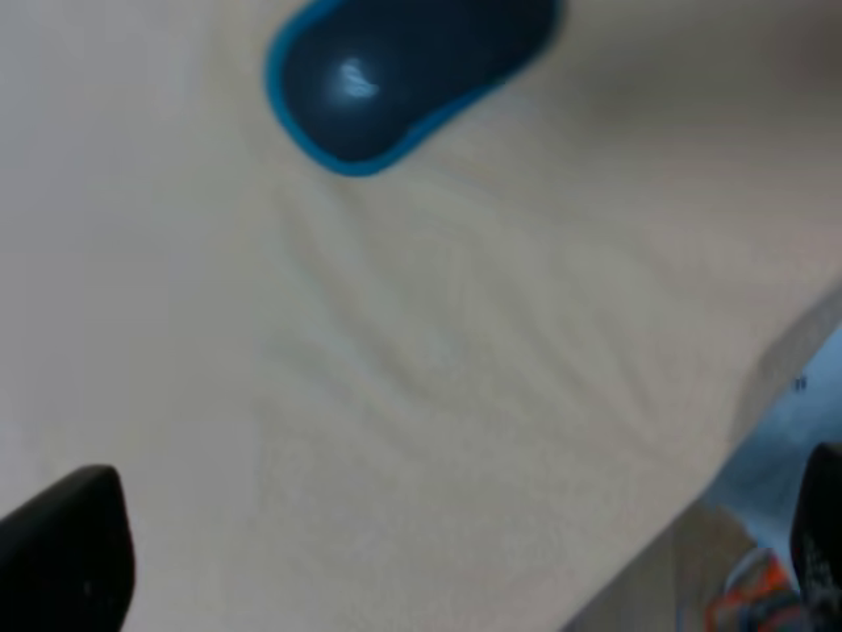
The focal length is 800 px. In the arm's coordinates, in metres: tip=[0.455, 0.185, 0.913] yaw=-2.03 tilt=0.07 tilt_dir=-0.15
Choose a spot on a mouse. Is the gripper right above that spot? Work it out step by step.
Mouse: pixel (366, 75)
Spot straight below the gripper: (444, 241)
Gap right in the image ≈ -0.023 m
Gap up in the image ≈ 0.059 m
Image right, in the arm's axes = (cos(yaw), sin(yaw)) = (cos(-2.03), sin(-2.03)) = (-0.443, -0.896)
Image up, in the arm's axes = (-sin(yaw), cos(yaw)) = (0.896, -0.443)
Move = gap right × image right + gap up × image up = -0.023 × (-0.443, -0.896) + 0.059 × (0.896, -0.443) = (0.063, -0.006) m
Target = tip + move = (0.455, 0.185) + (0.063, -0.006) = (0.518, 0.179) m
Length of the move = √(0.063² + (-0.006)²) = 0.063 m
Lined up (within 0.02 m)? 0.063 ≥ 0.02, so no
